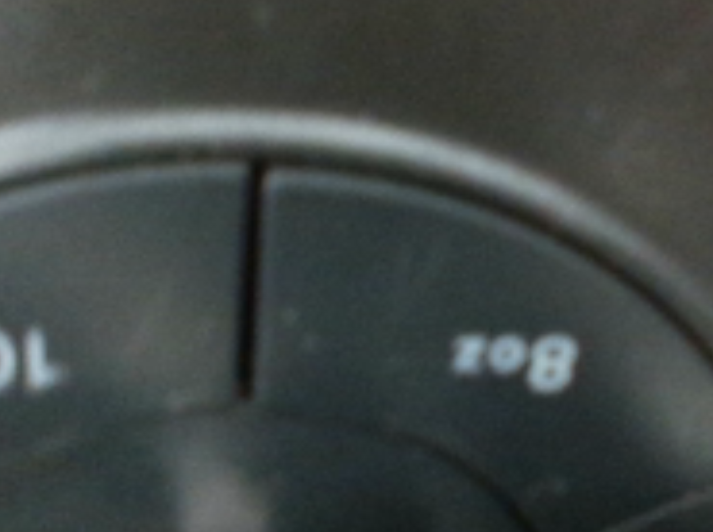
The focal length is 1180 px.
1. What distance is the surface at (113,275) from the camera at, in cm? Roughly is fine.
5
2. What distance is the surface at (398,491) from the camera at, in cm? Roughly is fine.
6
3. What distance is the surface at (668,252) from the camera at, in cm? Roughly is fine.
6
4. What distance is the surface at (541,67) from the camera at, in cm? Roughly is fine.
5
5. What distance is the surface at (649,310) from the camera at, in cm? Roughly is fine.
6
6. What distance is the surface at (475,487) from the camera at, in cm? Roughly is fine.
6
